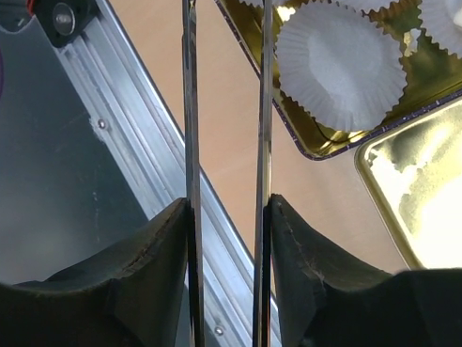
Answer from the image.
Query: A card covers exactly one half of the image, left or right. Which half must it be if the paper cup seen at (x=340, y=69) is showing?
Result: left
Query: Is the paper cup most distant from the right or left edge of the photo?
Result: left
